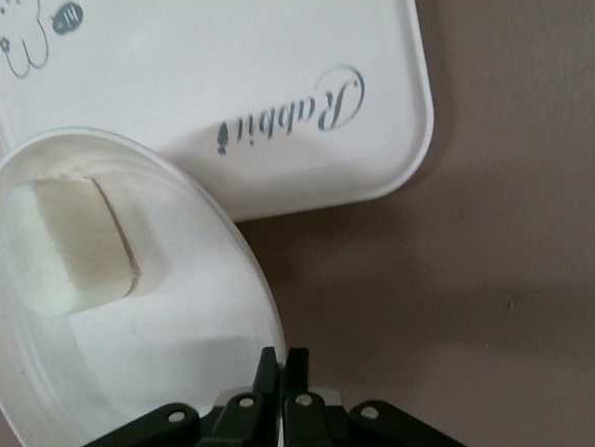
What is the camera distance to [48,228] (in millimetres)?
174

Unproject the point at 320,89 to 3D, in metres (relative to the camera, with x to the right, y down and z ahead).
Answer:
(0.011, -0.065, 0.192)

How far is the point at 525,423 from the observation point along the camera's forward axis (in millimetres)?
185

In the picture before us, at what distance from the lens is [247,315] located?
17.5cm

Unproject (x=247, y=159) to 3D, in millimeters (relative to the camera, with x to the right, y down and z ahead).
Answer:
(-27, -34, 215)

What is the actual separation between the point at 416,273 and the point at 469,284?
2.5cm

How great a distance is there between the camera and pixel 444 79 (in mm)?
170

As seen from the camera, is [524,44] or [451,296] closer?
[524,44]

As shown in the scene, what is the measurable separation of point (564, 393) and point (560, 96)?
13.1cm

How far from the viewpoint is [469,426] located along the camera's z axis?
0.20 meters

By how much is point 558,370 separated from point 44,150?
0.25 metres

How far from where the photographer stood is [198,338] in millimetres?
192

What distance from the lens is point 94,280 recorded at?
0.595ft

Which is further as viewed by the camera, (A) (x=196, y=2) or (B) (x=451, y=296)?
(A) (x=196, y=2)

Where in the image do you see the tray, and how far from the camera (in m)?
(238, 89), 0.209 m

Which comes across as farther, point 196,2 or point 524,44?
point 196,2

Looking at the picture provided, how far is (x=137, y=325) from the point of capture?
209 millimetres

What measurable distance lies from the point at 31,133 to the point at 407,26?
258 millimetres

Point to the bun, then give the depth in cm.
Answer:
[71, 247], 17.7 cm

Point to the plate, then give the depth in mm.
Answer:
(165, 388), 208 mm
